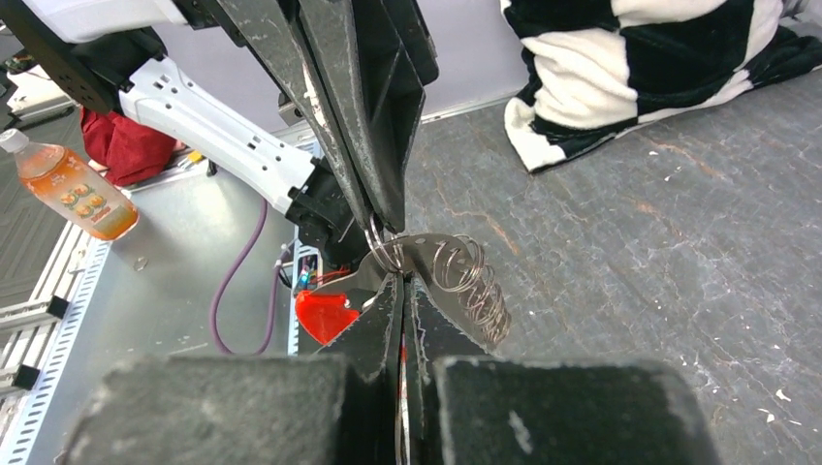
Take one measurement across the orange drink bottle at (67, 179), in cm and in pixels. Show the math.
Actual size: about 8.0 cm
Endpoints: (46, 204), (83, 161)
Apparent size = sqrt((83 - 46)^2 + (204 - 161)^2) = 57 px
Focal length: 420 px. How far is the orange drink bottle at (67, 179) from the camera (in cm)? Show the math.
Depth = focal length * actual size / apparent size = 420 * 8.0 / 57 = 58.9 cm
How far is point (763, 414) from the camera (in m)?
0.369
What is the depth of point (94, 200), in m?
0.644
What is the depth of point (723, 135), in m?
0.549
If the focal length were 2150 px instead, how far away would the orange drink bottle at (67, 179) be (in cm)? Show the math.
Depth = focal length * actual size / apparent size = 2150 * 8.0 / 57 = 301.8 cm
